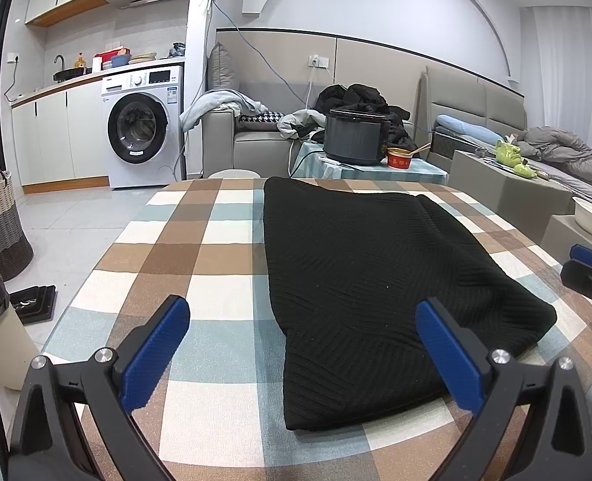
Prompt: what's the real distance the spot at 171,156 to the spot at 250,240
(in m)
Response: 1.96 m

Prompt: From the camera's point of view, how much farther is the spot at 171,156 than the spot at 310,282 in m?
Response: 1.68 m

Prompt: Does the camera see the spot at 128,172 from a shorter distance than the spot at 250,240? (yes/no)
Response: No

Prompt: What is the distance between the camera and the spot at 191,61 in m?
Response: 1.67 m

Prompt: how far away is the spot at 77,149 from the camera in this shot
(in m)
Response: 1.88 m

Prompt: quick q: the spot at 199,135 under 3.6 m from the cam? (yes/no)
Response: Yes

